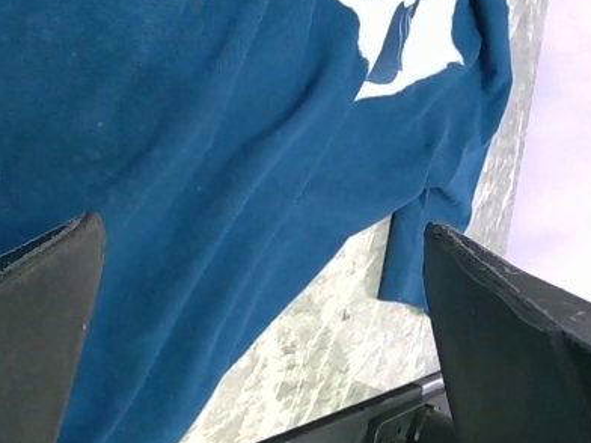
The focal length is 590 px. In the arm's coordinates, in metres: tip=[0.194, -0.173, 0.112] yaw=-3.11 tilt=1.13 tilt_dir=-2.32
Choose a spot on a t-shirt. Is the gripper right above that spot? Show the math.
T-shirt: pixel (207, 23)
Spot straight below the gripper: (43, 184)
Gap right in the image ≈ 0.081 m
Gap up in the image ≈ 0.057 m
Image right, in the arm's axes = (cos(yaw), sin(yaw)) = (cos(-3.11), sin(-3.11)) = (-1.000, -0.032)
Image up, in the arm's axes = (-sin(yaw), cos(yaw)) = (0.032, -1.000)
Move = gap right * image right + gap up * image up = 0.081 * (-1.000, -0.032) + 0.057 * (0.032, -1.000) = (-0.079, -0.060) m
New position = tip + move = (0.194, -0.173) + (-0.079, -0.060) = (0.115, -0.233) m
Length of the move = sqrt((-0.079)^2 + (-0.060)^2) = 0.099 m
Lined up (within 0.02 m)? 0.099 >= 0.02, so no
